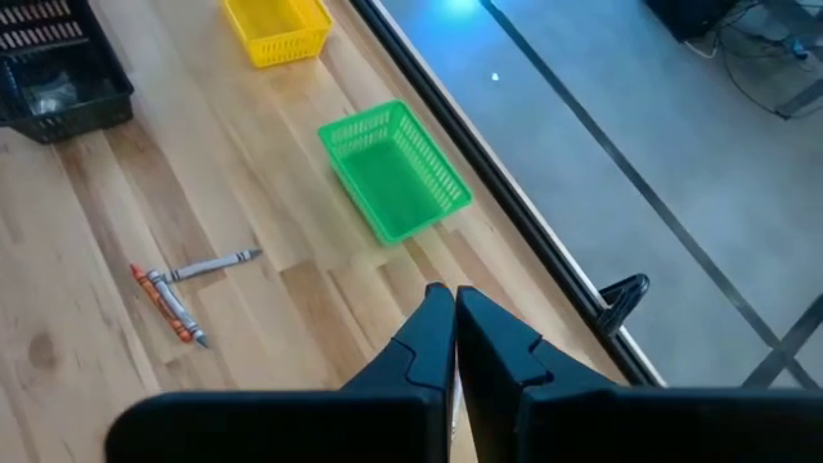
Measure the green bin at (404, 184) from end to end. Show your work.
True size ≈ 15.0 cm
Opposite edges: (360, 114), (430, 224)
Size in the image = √((430 - 360)² + (224 - 114)²) = 130 px
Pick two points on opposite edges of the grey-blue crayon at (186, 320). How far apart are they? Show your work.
True size ≈ 9.2 cm
Opposite edges: (149, 270), (206, 347)
Size in the image = √((206 - 149)² + (347 - 270)²) = 96 px
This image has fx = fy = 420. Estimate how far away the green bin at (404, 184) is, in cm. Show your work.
Distance = focal length · true size / size in the image = 420 · 15.0 / 130 = 48.5 cm
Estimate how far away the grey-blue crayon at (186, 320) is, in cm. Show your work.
Distance = focal length · true size / size in the image = 420 · 9.2 / 96 = 40.2 cm
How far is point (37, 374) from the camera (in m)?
0.341
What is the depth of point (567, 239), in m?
1.622
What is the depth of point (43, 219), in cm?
39.0
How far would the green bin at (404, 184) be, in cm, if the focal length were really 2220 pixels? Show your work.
Distance = focal length · true size / size in the image = 2220 · 15.0 / 130 = 256.2 cm
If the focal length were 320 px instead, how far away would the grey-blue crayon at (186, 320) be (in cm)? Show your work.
Distance = focal length · true size / size in the image = 320 · 9.2 / 96 = 30.7 cm
